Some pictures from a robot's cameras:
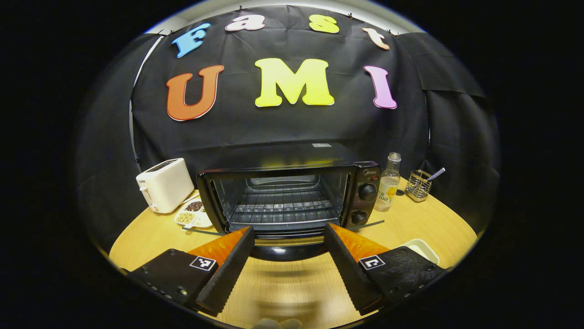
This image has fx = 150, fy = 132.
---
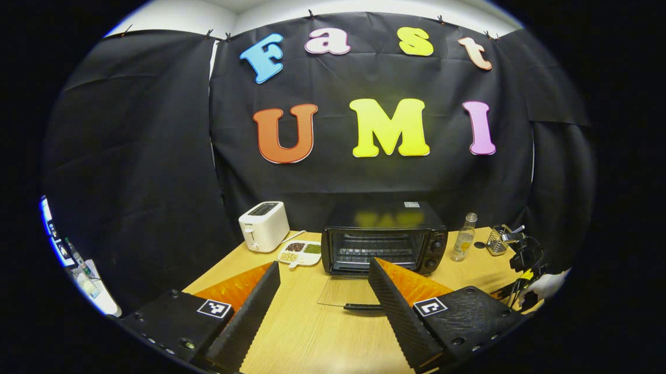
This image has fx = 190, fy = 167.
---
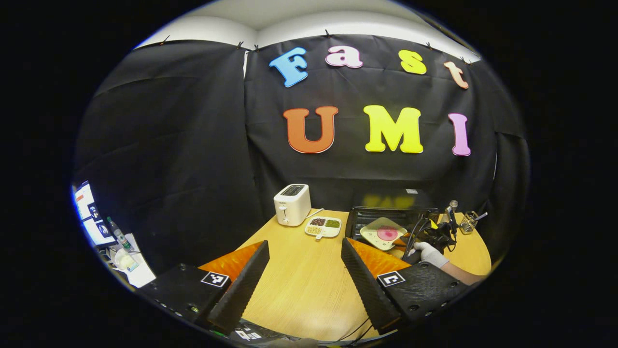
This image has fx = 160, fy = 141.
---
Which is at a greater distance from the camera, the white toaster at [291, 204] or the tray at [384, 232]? The white toaster.
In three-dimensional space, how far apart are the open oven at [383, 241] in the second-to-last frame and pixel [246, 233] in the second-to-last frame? 511mm.
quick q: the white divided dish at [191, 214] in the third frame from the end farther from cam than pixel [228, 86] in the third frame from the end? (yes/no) No.
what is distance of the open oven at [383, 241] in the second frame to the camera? 636mm.
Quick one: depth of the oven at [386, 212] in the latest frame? 468mm.
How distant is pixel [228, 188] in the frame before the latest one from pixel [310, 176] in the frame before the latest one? 479mm.
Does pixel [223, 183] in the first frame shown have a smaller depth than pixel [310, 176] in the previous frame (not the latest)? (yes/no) Yes.
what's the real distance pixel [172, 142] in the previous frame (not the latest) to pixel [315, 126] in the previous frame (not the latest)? 709mm.
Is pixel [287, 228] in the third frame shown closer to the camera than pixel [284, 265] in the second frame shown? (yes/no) No.
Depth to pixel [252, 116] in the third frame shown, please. 864mm.
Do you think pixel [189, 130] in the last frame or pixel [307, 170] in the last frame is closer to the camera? Pixel [189, 130] in the last frame.
